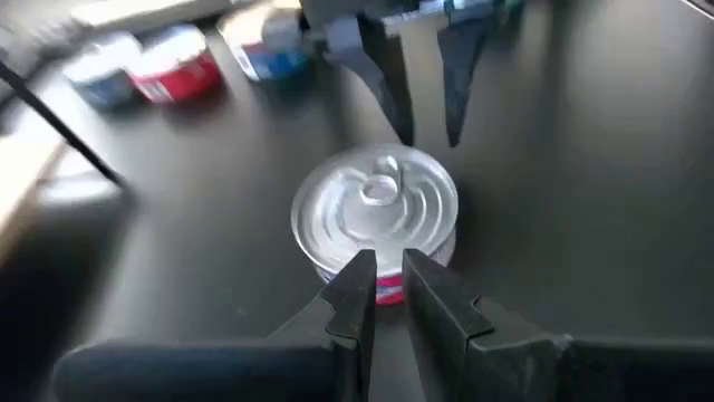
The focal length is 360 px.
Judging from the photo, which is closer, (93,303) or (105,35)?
(93,303)

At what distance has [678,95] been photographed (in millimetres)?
241

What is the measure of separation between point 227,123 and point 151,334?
0.190 m

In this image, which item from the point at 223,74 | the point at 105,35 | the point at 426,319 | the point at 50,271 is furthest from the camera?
the point at 105,35

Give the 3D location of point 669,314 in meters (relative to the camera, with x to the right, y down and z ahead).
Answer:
(0.138, 0.049, 0.159)

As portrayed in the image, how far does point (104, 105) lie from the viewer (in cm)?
39.5

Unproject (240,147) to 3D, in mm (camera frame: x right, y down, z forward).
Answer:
(-98, -47, 297)

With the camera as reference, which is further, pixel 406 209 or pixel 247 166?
pixel 247 166

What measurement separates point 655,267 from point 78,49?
26.96 inches

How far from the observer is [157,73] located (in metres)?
0.354

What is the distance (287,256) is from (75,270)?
15.5cm

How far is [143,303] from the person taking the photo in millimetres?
218

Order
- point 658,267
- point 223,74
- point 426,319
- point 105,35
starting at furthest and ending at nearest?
point 105,35
point 223,74
point 658,267
point 426,319

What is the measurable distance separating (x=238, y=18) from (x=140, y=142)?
6.30 inches

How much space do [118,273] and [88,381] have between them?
0.244 m

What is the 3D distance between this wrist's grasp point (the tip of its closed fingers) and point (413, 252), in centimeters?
1.1

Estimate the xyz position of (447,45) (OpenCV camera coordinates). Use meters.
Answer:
(0.044, -0.080, 0.181)

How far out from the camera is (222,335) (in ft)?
0.638

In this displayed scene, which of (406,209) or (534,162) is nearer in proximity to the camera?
(406,209)

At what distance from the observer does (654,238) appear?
0.182m

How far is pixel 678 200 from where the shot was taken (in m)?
0.193

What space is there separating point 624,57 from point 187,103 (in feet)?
1.273

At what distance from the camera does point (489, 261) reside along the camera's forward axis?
192 mm

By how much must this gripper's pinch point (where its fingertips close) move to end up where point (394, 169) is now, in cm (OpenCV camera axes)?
(0.9, -3.8, 8.5)

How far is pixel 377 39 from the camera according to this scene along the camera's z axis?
0.688 feet

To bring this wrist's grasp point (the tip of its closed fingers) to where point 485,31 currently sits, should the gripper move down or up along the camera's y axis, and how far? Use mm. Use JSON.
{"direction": "up", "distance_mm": 103}

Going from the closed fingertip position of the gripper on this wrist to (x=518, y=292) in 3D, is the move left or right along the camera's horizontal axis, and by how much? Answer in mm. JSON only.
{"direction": "right", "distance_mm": 69}
